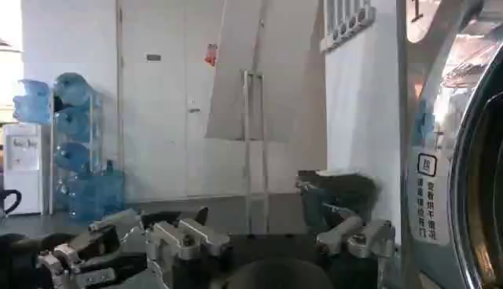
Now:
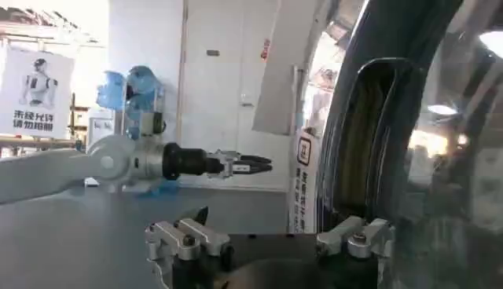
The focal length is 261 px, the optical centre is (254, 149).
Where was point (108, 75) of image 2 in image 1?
[27, 85]
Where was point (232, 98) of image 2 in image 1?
[178, 104]
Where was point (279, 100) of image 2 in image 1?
[231, 105]
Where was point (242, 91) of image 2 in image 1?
[188, 96]
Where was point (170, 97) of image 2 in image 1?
[108, 107]
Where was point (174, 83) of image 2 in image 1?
[111, 91]
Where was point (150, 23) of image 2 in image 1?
[77, 26]
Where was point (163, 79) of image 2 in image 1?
[98, 87]
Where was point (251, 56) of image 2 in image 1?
[195, 61]
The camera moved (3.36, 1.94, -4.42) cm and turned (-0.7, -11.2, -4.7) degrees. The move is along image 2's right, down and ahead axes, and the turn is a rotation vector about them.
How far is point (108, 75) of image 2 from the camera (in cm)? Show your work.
In image 1: (27, 85)
Lens distortion: small
Without the rotation = (27, 85) rotated by (0.7, 11.2, 4.7) degrees = (109, 76)
Shift in x = 109 − 108 = 1 px, too small to triangulate
Depth by eye ≈ 266.6 cm
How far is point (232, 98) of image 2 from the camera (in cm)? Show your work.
In image 1: (178, 104)
Lens distortion: small
Without the rotation = (178, 104) rotated by (0.7, 11.2, 4.7) degrees = (235, 99)
Shift in x = 235 − 232 = 3 px, too small to triangulate
Depth by eye ≈ 304.0 cm
